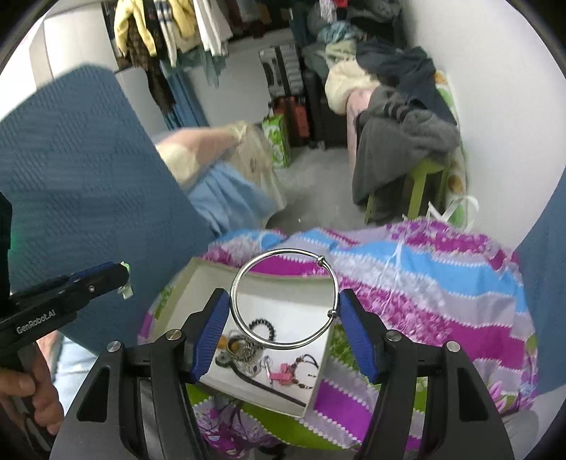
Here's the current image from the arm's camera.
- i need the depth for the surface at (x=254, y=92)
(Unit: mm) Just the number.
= 1775
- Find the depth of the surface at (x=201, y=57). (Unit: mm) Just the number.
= 1115
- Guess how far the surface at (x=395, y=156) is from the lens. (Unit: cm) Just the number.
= 57.1
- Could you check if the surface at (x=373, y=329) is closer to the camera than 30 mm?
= no
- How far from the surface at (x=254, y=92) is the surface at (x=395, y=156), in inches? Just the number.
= 69.9
